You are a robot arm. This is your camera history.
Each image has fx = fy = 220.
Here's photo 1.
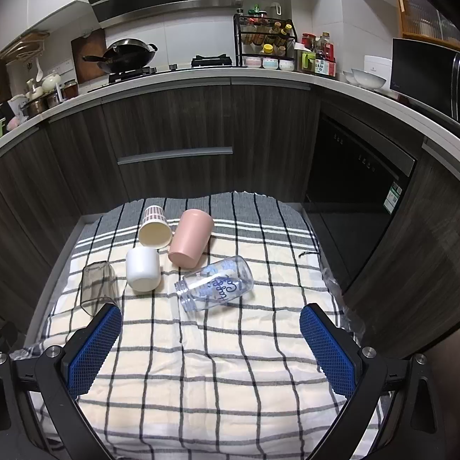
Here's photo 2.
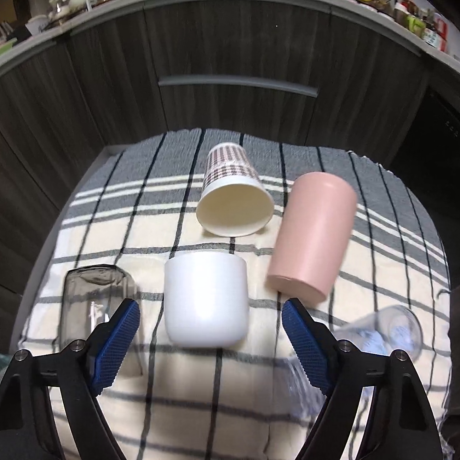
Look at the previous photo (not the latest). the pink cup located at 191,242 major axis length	0.12 metres
